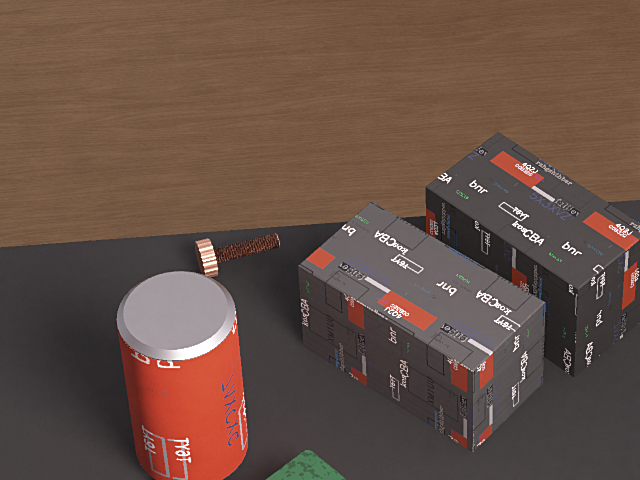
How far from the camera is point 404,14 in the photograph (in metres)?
3.145

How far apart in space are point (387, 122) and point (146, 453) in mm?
1566

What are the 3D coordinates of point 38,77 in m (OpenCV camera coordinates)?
(-0.337, -0.195, 3.095)

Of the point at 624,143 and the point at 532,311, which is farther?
the point at 624,143

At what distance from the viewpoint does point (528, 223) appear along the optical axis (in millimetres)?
1520

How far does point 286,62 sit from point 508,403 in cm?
161.9

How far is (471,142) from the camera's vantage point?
2989mm

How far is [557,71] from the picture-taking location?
3.065 meters

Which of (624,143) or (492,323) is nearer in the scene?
(492,323)

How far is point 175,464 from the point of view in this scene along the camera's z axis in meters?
1.476

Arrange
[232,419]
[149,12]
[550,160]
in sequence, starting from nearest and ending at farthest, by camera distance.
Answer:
[232,419], [550,160], [149,12]

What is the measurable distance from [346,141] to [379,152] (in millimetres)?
43

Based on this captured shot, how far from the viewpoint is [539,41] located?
3.102 metres

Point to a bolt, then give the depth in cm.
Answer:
[230,252], 160.3 cm

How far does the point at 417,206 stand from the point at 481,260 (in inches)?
54.30

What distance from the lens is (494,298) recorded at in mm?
1488

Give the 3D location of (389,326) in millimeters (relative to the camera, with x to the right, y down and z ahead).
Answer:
(40, 50, 1484)

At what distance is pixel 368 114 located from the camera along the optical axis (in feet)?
9.935

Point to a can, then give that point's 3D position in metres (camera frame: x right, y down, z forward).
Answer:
[183,376], at (-0.075, 0.075, 1.418)
